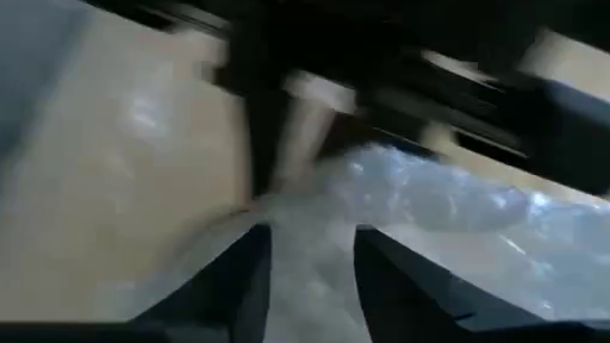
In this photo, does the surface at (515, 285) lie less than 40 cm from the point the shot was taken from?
yes
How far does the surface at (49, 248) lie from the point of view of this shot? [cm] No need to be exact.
about 21 cm
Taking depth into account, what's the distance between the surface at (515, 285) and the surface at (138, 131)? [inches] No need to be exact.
about 10 in
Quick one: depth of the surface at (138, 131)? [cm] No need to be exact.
about 24 cm
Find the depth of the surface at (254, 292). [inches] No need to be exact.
about 3 in
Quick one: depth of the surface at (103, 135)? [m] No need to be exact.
about 0.24 m
